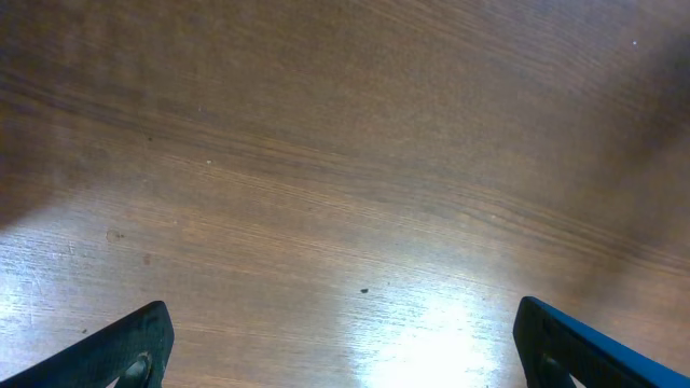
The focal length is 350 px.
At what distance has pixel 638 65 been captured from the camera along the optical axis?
1.288 ft

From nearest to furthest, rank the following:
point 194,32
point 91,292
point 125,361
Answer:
point 125,361
point 194,32
point 91,292

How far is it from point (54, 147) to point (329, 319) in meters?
0.298

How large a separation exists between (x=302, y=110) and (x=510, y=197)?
24.9 centimetres

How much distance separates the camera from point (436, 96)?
350 millimetres

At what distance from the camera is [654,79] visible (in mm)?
401

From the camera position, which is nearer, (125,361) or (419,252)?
(125,361)

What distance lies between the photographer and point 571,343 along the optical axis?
0.072 metres

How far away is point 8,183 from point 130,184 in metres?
0.092

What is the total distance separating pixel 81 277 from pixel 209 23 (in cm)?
25.4

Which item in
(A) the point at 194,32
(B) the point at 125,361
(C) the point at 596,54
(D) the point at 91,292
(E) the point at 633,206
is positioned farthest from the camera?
(E) the point at 633,206

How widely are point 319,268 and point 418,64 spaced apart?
0.227 m

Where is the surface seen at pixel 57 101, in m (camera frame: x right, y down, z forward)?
(-0.236, -0.076, 0.283)

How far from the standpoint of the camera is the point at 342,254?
1.192ft

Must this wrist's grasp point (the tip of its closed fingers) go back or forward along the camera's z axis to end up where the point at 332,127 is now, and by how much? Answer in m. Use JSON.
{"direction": "forward", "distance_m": 0.239}

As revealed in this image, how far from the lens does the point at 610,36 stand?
37.8 cm

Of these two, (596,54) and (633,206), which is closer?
(596,54)

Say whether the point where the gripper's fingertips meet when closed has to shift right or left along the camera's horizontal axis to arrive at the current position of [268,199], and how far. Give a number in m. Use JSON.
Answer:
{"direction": "left", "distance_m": 0.073}

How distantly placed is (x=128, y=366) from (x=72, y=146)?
0.292m

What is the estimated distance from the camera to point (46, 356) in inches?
12.65

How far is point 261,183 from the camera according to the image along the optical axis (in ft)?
1.087

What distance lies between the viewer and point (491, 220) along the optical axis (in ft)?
1.288

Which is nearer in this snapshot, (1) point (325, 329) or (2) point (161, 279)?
(2) point (161, 279)

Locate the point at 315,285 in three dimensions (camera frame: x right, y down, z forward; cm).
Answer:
(-3.2, 9.4, 36.4)

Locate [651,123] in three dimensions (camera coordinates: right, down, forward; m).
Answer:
(0.364, -0.085, 0.413)

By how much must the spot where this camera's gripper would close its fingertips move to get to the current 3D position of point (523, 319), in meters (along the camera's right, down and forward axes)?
(0.048, -0.001, -0.004)

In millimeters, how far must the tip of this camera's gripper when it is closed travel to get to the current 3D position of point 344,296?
288
